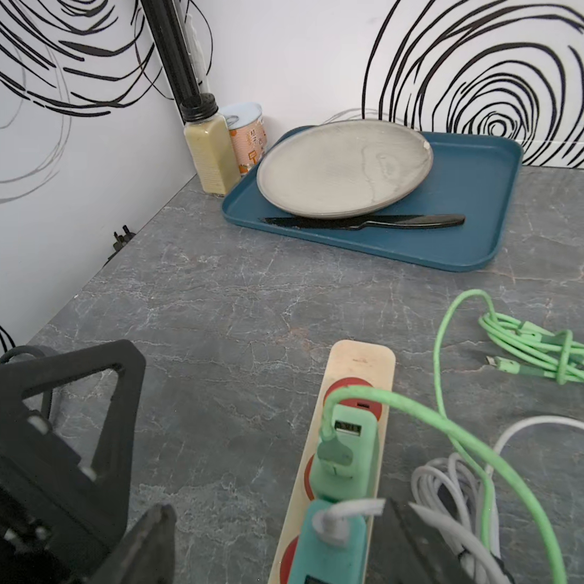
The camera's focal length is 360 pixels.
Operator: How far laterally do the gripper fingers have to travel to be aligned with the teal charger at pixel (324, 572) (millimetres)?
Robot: right: 16 millimetres
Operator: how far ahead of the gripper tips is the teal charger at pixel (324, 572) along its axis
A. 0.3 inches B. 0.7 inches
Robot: B
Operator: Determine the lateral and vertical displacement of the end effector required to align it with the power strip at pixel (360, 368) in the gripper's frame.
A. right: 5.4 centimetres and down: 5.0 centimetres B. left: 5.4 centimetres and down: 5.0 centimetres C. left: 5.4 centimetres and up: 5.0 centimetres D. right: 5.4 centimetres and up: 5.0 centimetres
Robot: A
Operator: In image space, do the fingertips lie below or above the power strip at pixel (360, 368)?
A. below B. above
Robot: A
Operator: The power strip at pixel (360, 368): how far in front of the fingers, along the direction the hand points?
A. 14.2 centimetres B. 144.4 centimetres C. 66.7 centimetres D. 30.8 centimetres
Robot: A
